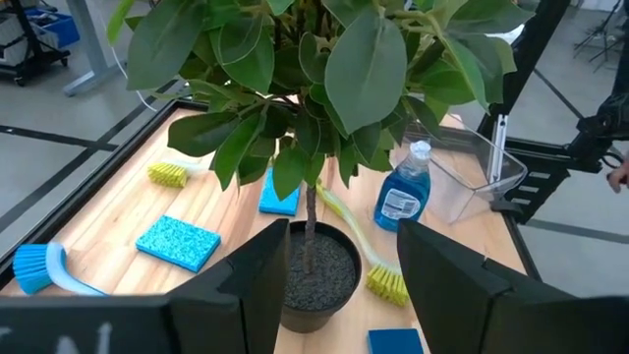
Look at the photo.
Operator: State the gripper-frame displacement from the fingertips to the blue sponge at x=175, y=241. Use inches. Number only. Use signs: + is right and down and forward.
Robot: -8.6, 7.4, 12.1
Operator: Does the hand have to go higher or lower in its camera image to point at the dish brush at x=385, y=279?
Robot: down
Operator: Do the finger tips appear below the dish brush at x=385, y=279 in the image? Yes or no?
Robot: No
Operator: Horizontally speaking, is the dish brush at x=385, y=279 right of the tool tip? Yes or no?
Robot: Yes
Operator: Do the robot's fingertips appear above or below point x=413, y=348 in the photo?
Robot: Above
